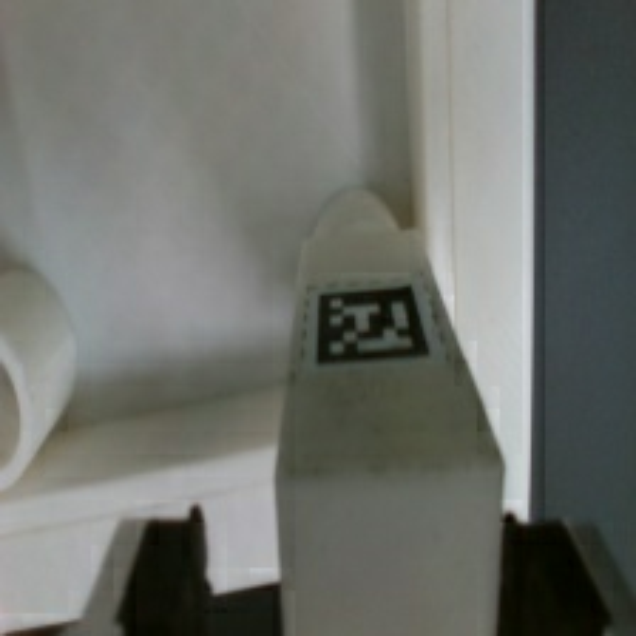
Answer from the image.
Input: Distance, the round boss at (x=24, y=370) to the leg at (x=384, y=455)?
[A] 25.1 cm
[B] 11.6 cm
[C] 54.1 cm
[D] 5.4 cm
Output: [B]
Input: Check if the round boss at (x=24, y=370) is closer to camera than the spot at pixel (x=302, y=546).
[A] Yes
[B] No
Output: [B]
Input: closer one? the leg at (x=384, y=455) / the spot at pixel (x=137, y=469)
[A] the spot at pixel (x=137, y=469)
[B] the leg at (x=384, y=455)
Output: [B]
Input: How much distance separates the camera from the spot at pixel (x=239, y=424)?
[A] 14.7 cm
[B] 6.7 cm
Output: [A]
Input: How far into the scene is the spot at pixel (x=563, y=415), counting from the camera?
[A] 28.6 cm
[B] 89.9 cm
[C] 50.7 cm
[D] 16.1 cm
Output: [D]
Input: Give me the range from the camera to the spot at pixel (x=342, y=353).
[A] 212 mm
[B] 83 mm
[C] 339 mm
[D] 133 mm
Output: [B]
